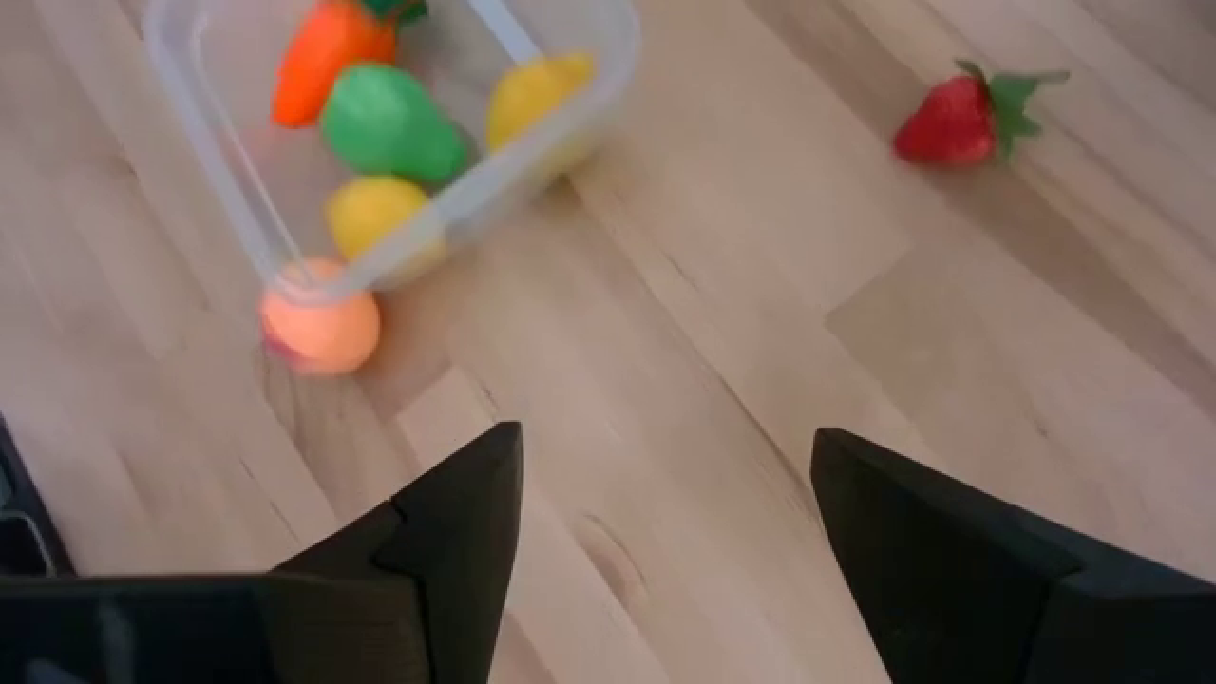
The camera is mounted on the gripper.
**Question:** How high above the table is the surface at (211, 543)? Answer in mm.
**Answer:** Its height is 0mm.

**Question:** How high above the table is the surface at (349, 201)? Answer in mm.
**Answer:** It's 44mm up.

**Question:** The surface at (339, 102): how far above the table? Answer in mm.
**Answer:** Its height is 49mm.

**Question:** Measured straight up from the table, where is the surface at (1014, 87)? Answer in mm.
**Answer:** It's 27mm up.

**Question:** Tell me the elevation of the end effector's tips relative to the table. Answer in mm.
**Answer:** The drop is 154mm.

